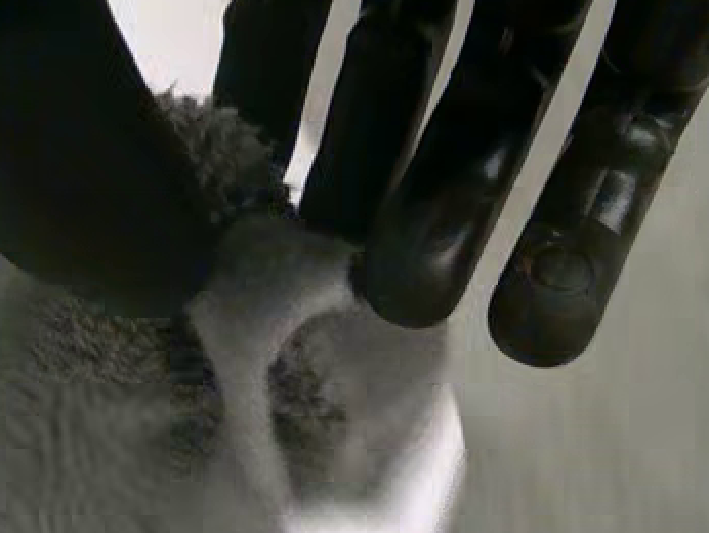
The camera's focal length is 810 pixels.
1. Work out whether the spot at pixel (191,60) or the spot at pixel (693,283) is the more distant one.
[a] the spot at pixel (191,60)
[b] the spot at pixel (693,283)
b
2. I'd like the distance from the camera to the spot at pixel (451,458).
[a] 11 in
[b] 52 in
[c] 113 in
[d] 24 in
d
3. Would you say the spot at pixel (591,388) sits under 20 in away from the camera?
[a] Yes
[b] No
b
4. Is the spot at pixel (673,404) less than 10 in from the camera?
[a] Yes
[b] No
b
